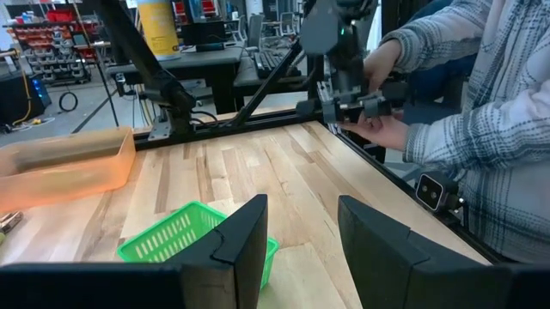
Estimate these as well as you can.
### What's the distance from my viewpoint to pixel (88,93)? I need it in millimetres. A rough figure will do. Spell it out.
four thousand three hundred eighty-four millimetres

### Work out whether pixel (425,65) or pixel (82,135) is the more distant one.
pixel (82,135)

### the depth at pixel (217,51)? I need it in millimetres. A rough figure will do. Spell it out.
one thousand one hundred forty millimetres

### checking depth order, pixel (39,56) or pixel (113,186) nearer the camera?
pixel (113,186)

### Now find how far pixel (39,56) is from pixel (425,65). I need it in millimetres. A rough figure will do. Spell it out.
five thousand one hundred sixteen millimetres

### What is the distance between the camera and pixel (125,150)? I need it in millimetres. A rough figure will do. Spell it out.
five hundred sixty-seven millimetres

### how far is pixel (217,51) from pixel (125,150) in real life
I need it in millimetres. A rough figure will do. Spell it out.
seven hundred fifteen millimetres

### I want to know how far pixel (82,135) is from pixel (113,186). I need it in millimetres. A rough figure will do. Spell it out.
two hundred five millimetres

